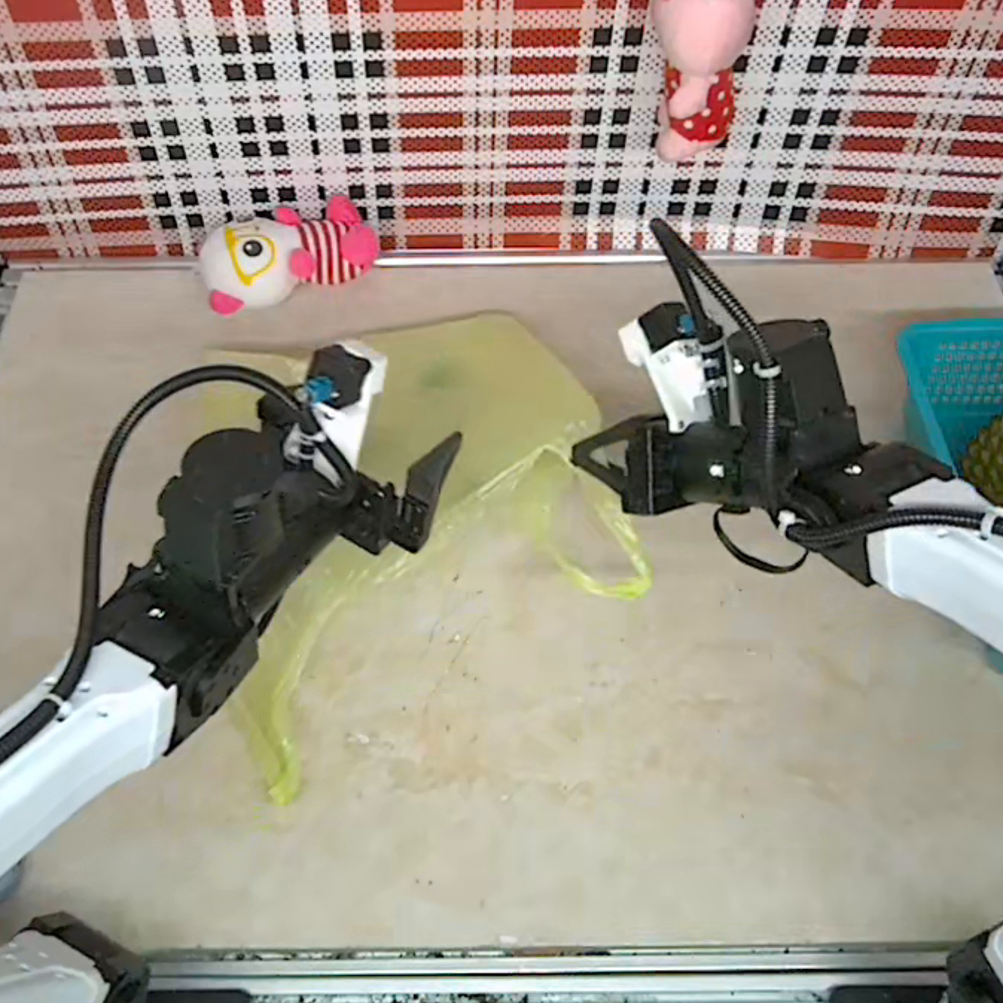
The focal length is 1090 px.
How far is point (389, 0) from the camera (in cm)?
103.6
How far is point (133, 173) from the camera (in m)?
1.19
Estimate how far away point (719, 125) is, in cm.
101.3
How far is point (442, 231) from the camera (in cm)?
127.3
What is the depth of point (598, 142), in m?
1.18
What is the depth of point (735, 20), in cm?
94.9
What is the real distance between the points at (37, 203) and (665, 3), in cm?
71.7
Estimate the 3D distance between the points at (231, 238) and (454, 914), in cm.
68.9
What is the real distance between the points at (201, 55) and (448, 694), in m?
0.65
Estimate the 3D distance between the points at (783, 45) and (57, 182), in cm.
77.7
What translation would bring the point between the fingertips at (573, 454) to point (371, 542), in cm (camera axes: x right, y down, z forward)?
-14.9, 4.9, -12.3
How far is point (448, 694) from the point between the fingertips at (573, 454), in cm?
23.5
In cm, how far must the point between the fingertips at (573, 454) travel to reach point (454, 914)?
35.6
